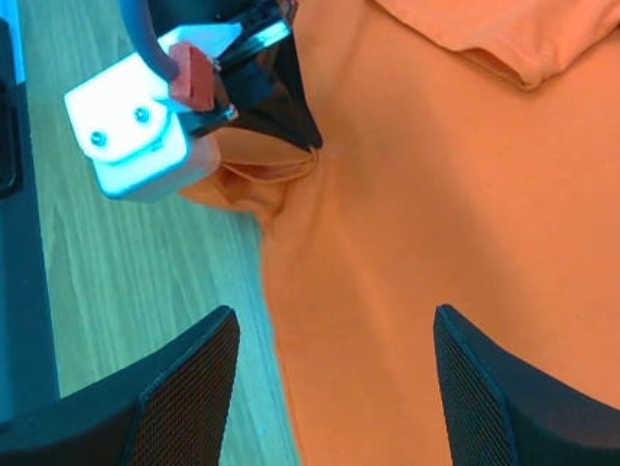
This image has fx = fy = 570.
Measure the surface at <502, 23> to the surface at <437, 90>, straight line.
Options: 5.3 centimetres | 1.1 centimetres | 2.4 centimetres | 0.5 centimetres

5.3 centimetres

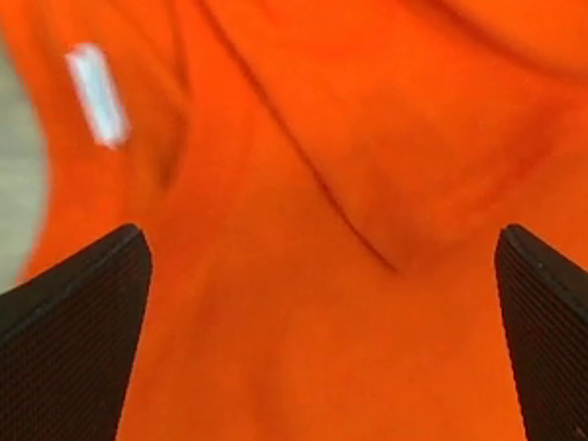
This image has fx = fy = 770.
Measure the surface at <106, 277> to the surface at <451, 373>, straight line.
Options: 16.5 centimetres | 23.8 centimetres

16.5 centimetres

